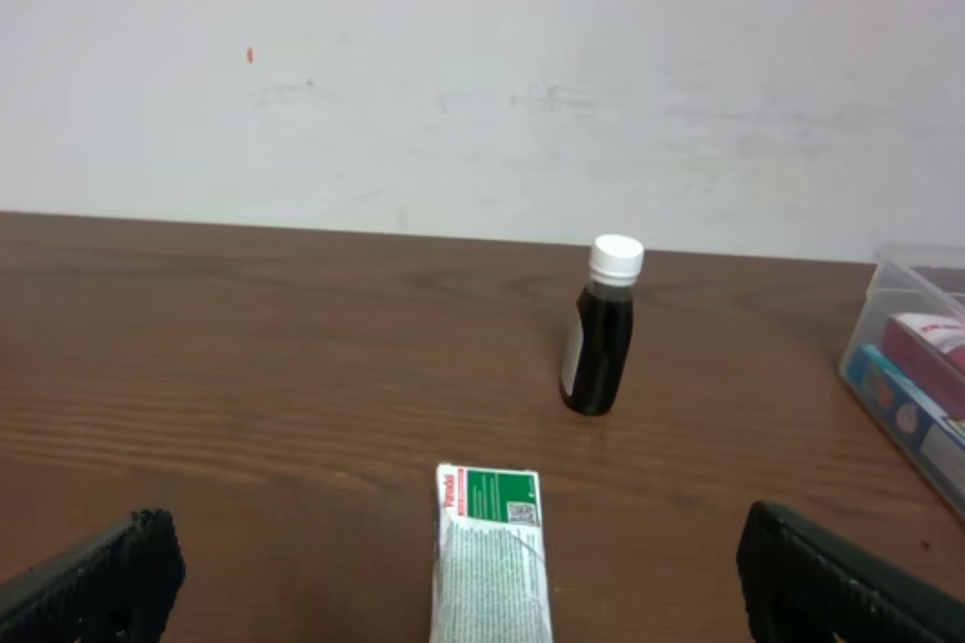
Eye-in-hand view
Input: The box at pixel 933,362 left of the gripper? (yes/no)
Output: no
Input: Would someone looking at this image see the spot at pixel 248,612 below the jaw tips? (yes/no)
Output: yes
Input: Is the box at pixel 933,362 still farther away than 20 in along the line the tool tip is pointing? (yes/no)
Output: no
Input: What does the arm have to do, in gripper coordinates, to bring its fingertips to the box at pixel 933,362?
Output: right: 11.9 in, then down: 4.2 in, then forward: 9.7 in
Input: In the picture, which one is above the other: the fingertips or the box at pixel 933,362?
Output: the box at pixel 933,362
